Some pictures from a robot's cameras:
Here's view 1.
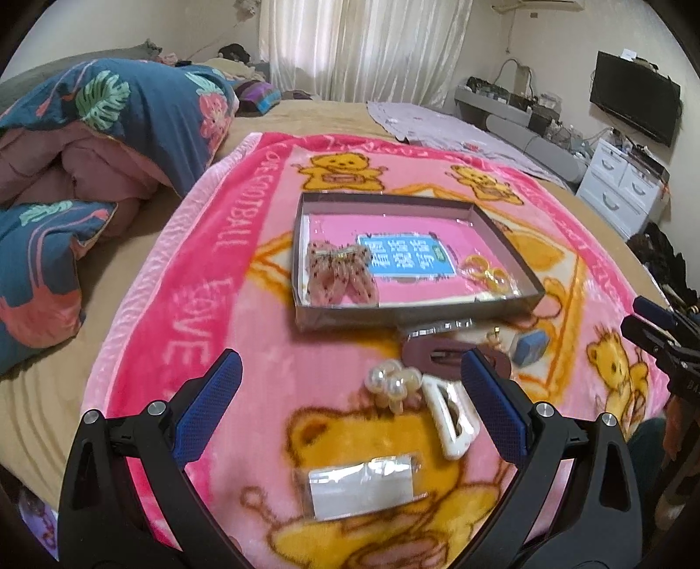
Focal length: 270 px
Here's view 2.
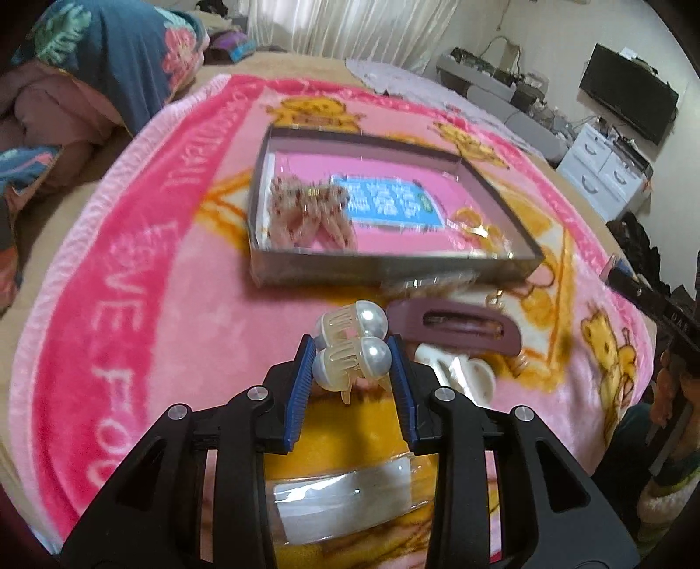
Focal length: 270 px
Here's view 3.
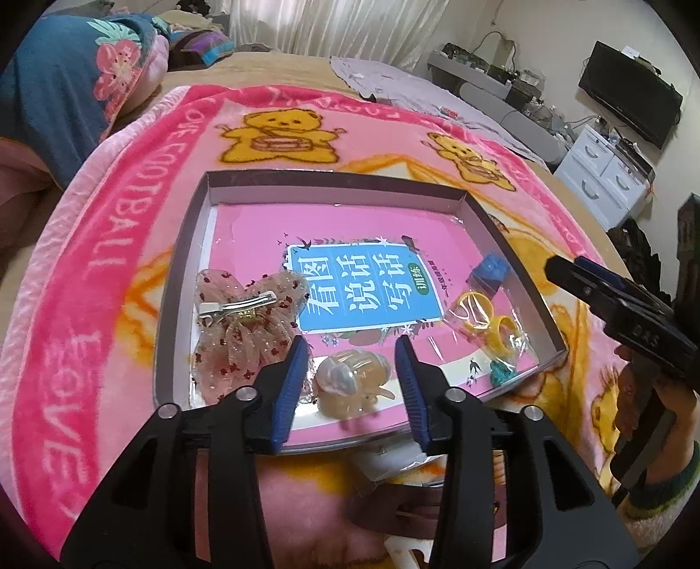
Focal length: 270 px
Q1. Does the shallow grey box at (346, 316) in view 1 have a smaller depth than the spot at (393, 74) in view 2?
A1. Yes

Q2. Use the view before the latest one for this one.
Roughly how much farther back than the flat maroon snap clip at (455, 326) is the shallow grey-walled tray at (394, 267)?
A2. About 29 millimetres

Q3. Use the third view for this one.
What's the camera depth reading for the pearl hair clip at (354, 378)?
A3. About 130 millimetres

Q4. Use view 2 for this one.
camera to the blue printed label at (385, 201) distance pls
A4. About 290 millimetres

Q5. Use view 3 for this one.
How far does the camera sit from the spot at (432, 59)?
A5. About 2002 millimetres

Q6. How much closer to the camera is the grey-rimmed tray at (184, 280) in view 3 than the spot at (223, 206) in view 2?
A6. 77 millimetres

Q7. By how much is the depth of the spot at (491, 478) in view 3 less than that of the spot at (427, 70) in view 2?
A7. 2162 millimetres

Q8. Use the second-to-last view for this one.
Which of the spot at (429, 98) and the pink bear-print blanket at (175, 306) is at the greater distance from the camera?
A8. The spot at (429, 98)

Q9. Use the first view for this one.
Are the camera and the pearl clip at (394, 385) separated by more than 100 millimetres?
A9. Yes

